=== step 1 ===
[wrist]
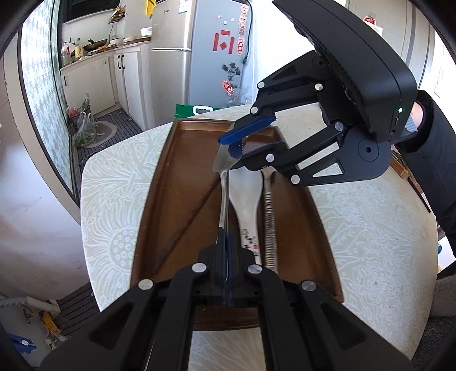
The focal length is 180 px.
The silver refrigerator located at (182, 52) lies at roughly 56.6 centimeters from the camera.
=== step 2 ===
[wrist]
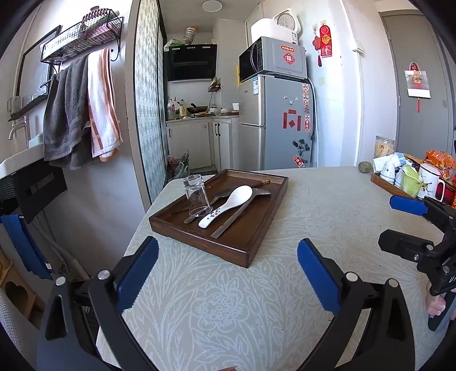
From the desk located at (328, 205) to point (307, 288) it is 22.2 centimeters.
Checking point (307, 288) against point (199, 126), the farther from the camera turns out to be point (199, 126).
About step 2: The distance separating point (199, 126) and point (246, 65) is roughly 121.8 centimeters.
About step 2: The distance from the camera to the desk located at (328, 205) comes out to 33.2 centimeters.
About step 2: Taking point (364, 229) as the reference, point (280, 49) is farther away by 50.9 centimeters.
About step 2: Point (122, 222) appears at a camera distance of 71.9 centimeters.
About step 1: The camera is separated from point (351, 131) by 9.6 centimeters.
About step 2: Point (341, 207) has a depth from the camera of 32.2 centimeters.
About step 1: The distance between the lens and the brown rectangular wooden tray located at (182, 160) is 22.2 centimeters.
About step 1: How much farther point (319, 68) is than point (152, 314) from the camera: 5.1 centimeters.
